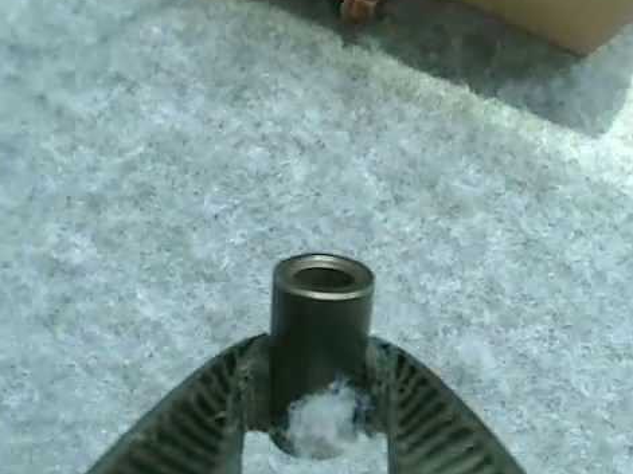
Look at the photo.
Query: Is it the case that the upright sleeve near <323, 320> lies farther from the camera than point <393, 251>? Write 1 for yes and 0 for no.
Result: 0
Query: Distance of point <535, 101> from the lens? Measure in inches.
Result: 7.8 in
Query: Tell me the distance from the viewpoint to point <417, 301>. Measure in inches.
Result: 7.6 in
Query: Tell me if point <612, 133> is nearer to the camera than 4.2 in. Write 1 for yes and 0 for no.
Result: 0
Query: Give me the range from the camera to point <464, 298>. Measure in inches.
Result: 7.6 in
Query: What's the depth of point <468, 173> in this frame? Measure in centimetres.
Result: 19.6 cm
